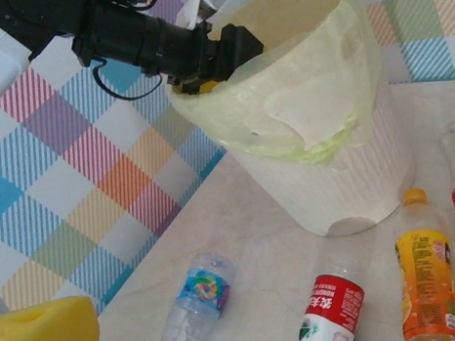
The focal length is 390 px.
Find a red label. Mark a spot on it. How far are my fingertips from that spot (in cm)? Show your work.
Where the fingertips would meet: pixel (286, 314), depth ≈ 9.3 cm
Red label: pixel (336, 300), depth ≈ 44.0 cm
Ahead = object depth - fingertip depth = 44.0 - 9.3 = 34.7 cm
Right of the fingertips ≈ 6.3 cm
Down from the fingertips ≈ 11.5 cm
Total distance = sqrt(ahead^2 + right^2 + down^2) = sqrt(34.7^2 + 6.3^2 + 11.5^2) = 37.1 cm
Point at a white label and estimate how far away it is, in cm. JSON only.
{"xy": [325, 338], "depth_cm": 41.6}
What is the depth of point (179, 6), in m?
0.874
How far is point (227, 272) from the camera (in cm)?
61.2
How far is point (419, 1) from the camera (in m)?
0.628
